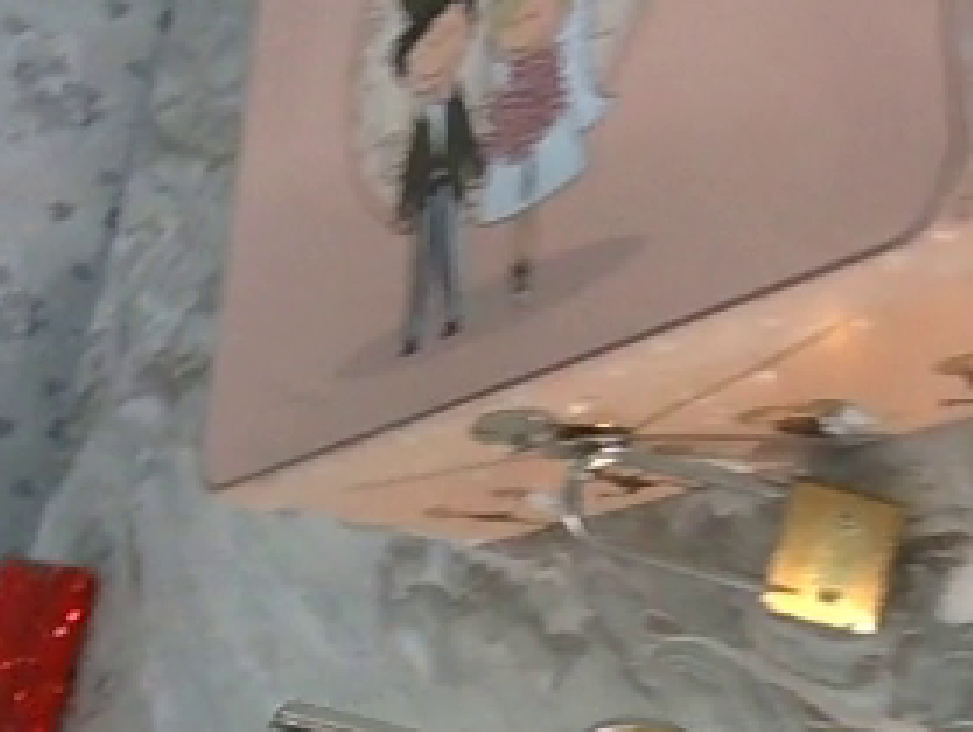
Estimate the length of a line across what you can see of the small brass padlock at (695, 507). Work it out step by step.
Real size ≈ 9.3 cm
Edges: (478, 430), (890, 577)
Size in pixels = √((890 - 478)² + (577 - 430)²) = 437 px
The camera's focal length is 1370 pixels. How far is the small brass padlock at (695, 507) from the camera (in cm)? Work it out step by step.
Distance from the camera = focal length × real size / size in pixels = 1370 × 9.3 / 437 = 29.2 cm
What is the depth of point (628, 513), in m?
0.37
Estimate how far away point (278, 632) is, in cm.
47.7
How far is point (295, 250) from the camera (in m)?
0.36
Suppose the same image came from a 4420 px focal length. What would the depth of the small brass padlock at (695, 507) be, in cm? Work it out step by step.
Distance from the camera = focal length × real size / size in pixels = 4420 × 9.3 / 437 = 94.1 cm
